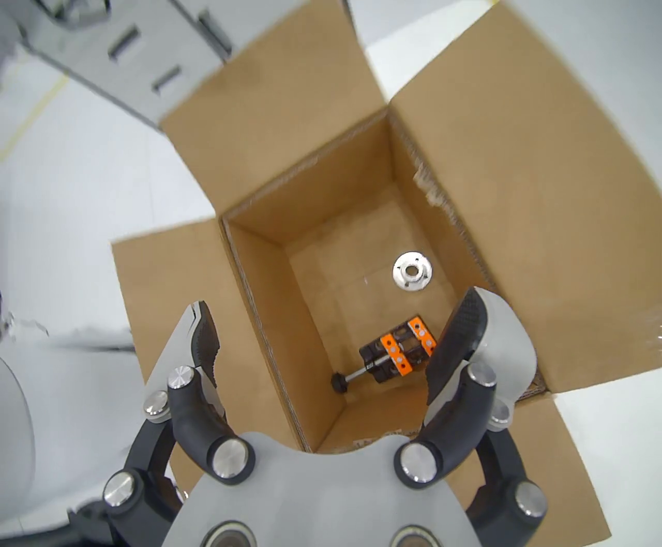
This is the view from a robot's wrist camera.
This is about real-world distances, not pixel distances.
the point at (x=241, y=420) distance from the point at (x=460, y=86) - 38.2 cm.
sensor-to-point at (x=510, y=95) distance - 19.1 cm.
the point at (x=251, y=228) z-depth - 34.4 cm.
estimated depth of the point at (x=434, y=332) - 37.0 cm.
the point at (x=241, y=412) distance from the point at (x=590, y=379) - 30.0 cm.
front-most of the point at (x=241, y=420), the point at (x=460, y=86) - The point at (x=460, y=86).
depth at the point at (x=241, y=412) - 26.2 cm.
